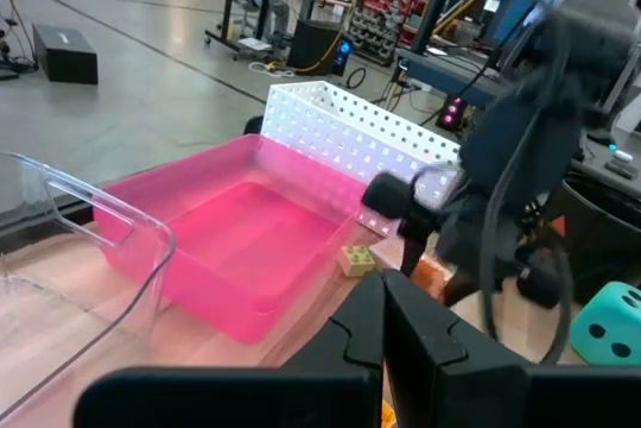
Along the approach direction, how far must the gripper still advance to reach the die at <626, 328>?
247 mm

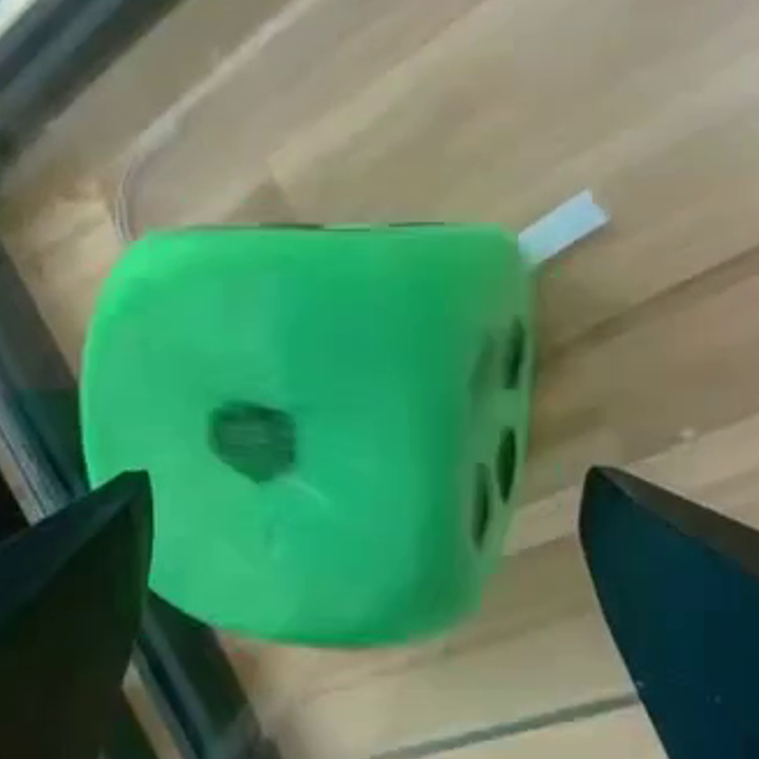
Along the approach direction, how far must the gripper still advance to reach the green die?
25 mm

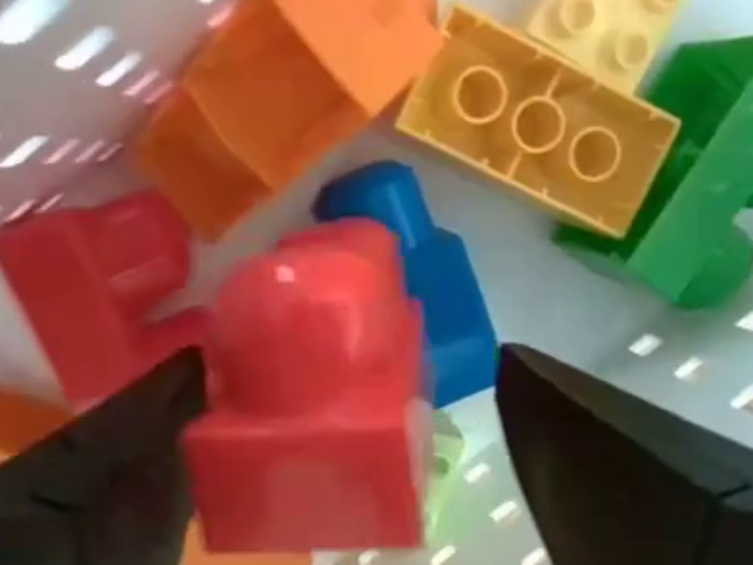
Along the approach direction, how far must the gripper still advance to reach the green brick at <742, 85>?
54 mm

